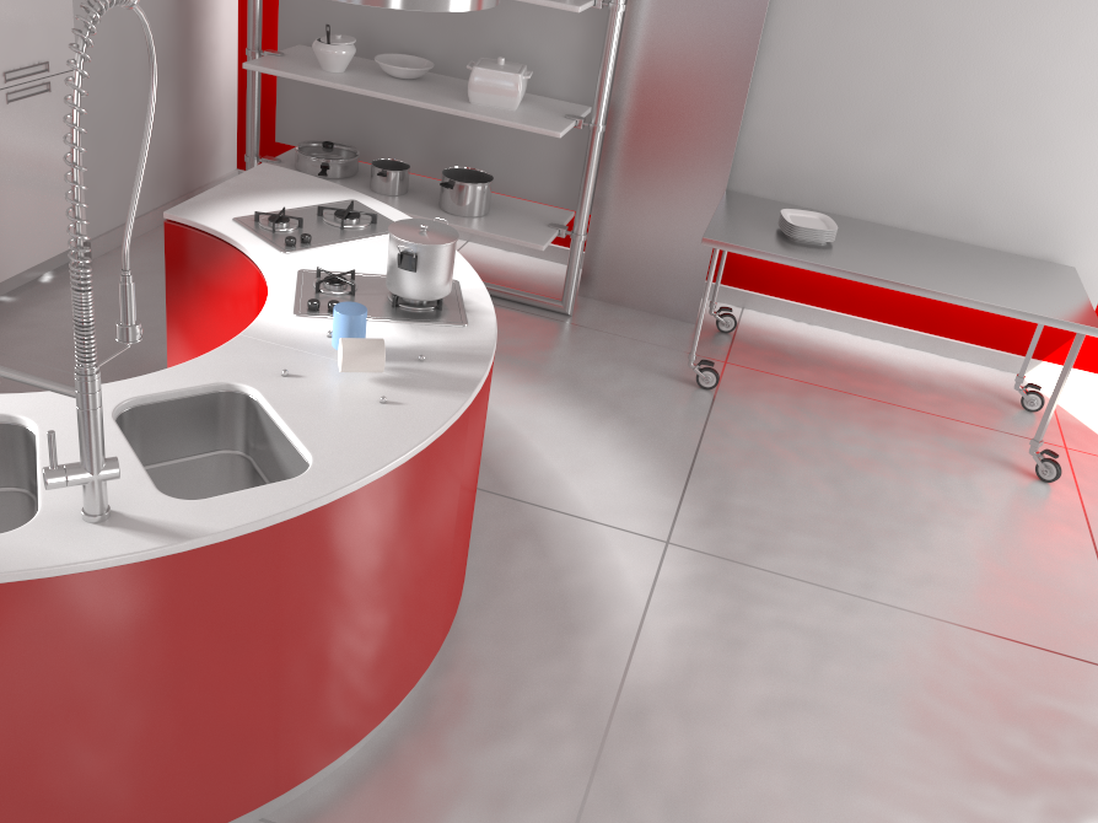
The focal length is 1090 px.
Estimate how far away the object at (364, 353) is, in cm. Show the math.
Edge pixels: (337, 355), (385, 355)
True size ≈ 11.2 cm
Size in pixels = 385 - 337 = 48 px
Distance = focal length · true size / size in pixels = 1090 · 11.2 / 48 = 254.3 cm
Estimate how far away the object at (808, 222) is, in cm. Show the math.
Edge pixels: (781, 215), (836, 224)
True size ≈ 23.1 cm
Size in pixels = √((836 - 781)² + (224 - 215)²) = 56 px
Distance = focal length · true size / size in pixels = 1090 · 23.1 / 56 = 449.6 cm
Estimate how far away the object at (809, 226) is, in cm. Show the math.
Edge pixels: (778, 220), (837, 228)
True size ≈ 25.1 cm
Size in pixels = √((837 - 778)² + (228 - 220)²) = 60 px
Distance = focal length · true size / size in pixels = 1090 · 25.1 / 60 = 456.0 cm
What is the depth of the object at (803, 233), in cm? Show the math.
Edge pixels: (778, 227), (834, 239)
True size ≈ 24.2 cm
Size in pixels = √((834 - 778)² + (239 - 227)²) = 57 px
Distance = focal length · true size / size in pixels = 1090 · 24.2 / 57 = 462.8 cm
